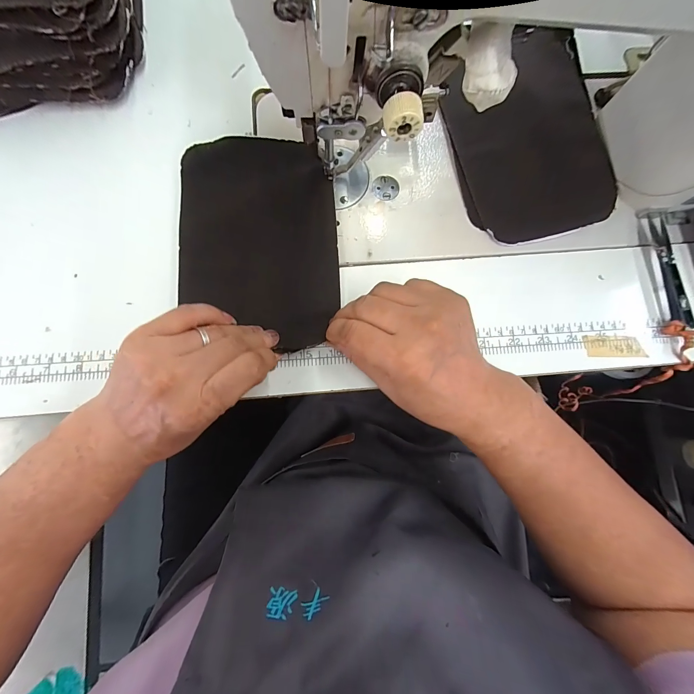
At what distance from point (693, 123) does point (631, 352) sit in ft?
0.570

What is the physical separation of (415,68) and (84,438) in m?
0.278

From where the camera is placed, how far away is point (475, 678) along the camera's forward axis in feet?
0.521

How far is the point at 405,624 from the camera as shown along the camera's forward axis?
0.177 meters

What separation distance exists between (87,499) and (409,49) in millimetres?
302

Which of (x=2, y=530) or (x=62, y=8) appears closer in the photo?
(x=2, y=530)

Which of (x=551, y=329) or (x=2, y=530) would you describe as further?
(x=551, y=329)

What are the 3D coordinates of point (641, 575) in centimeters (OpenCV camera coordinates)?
(19.3, 15.0, 20.7)

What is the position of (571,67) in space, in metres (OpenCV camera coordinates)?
(0.214, -0.266, 0.301)

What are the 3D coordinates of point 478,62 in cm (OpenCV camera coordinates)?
(6.2, -13.4, 14.9)

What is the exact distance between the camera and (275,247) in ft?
0.892

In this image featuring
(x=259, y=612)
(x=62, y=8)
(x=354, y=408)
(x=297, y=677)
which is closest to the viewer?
(x=297, y=677)

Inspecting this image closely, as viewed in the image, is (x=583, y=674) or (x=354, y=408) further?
(x=354, y=408)

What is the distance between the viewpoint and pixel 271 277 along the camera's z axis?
267 millimetres

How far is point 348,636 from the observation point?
0.173 metres

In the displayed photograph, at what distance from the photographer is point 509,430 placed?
0.211 metres

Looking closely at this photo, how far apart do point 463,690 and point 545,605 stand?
7.8cm

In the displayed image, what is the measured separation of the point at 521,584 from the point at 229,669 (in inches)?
7.10

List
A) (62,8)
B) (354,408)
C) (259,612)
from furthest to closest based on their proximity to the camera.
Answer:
1. (354,408)
2. (62,8)
3. (259,612)

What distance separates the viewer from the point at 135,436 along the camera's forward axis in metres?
0.194

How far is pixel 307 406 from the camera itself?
42.4 centimetres

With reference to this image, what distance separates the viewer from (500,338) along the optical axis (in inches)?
10.55

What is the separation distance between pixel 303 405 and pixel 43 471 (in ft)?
0.870
